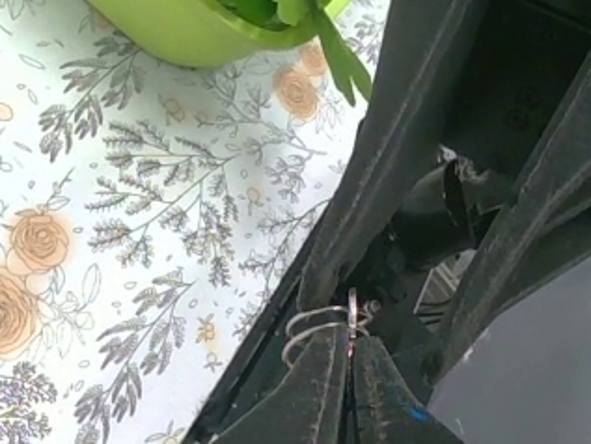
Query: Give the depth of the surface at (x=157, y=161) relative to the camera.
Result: 16.1 inches
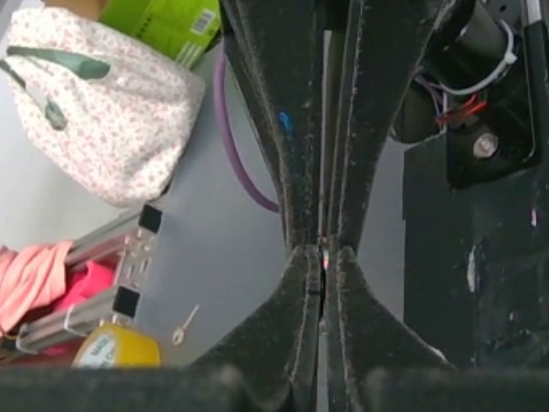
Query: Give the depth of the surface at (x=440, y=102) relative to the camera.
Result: 19.1 inches
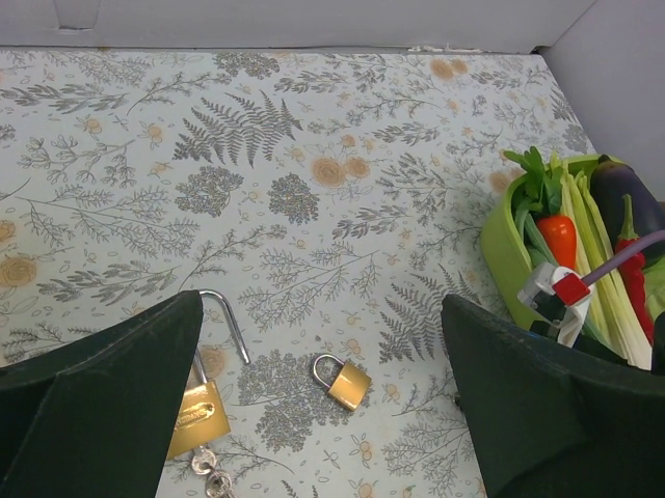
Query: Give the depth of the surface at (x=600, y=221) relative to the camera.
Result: 18.9 inches
